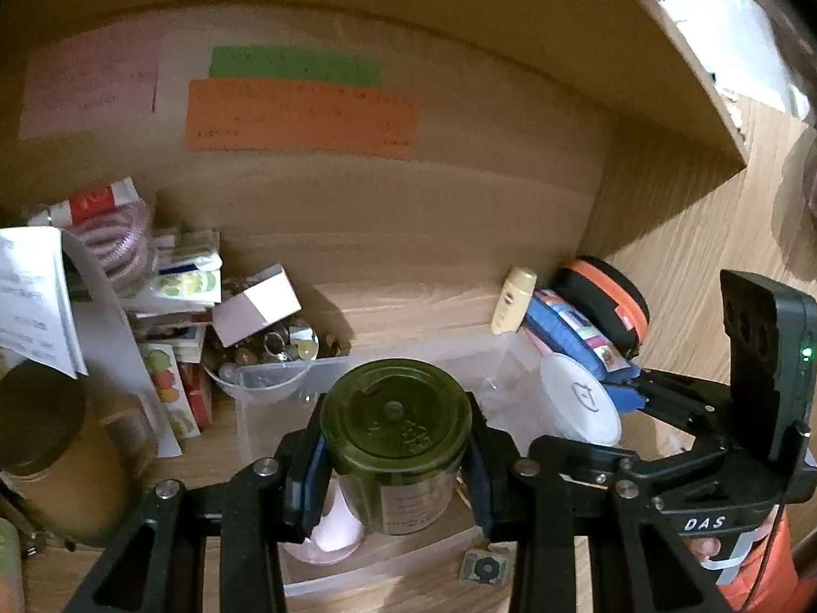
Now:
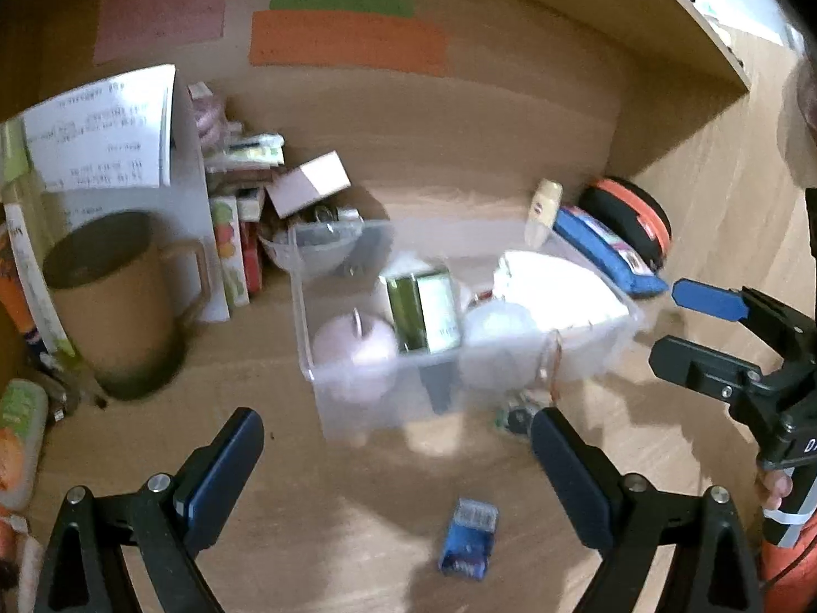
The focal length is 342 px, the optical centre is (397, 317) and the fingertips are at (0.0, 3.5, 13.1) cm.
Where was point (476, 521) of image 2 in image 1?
out of view
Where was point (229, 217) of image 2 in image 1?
[166, 363]
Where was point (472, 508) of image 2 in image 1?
out of view
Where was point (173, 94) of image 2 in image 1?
[64, 264]
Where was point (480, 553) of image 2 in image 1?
out of view
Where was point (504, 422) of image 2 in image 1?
[471, 573]
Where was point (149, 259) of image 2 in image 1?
[87, 433]
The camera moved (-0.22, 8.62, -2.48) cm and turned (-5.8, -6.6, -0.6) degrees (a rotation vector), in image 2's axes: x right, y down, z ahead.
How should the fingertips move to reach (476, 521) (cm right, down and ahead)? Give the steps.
Match in image 1: out of view, so can't triangulate
Depth by eye: about 16.4 cm
Right of the camera: about 4.4 cm
Down from the camera: about 11.5 cm
From the fingertips = (right, down, depth) - fingertips = (4.4, 11.5, 16.4) - (0.0, 3.5, 13.1) = (4.4, 8.0, 3.3) cm
Between the fingers? no
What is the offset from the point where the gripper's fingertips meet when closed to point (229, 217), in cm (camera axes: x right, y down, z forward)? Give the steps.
Match in image 1: (166, 363)
Lens distortion: too large to triangulate
Depth by eye: about 23.4 cm
Right of the camera: about -13.0 cm
Down from the camera: about -7.7 cm
From the fingertips = (right, down, depth) - fingertips = (-13.0, -7.7, 23.4) - (0.0, 3.5, 13.1) = (-13.0, -11.2, 10.3) cm
Between the fingers? no
